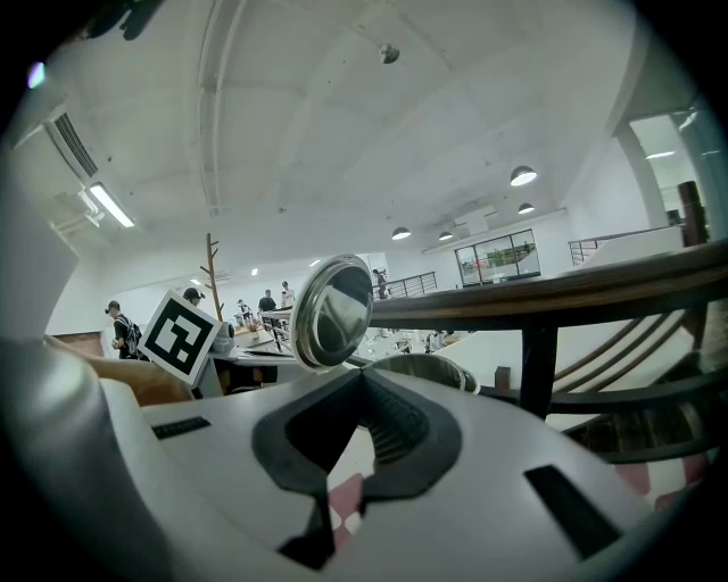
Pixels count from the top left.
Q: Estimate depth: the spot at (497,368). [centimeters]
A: 140.0 cm
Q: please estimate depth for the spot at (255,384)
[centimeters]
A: 15.3 cm
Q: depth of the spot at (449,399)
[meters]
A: 0.063 m
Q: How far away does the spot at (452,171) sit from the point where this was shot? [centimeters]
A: 321.2 cm
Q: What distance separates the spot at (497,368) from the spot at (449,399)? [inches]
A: 79.8 in
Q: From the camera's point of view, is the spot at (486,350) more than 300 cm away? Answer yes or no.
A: no
